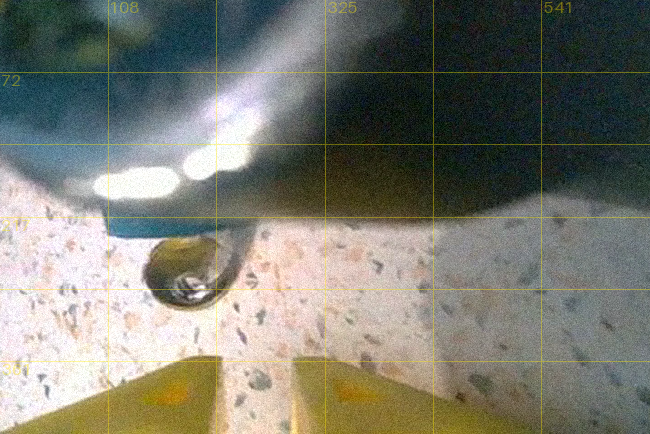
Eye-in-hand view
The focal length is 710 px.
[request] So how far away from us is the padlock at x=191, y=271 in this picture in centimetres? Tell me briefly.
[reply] About 12.2 centimetres.
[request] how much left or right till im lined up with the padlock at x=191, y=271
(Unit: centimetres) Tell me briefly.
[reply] About 1.1 centimetres left, I think.
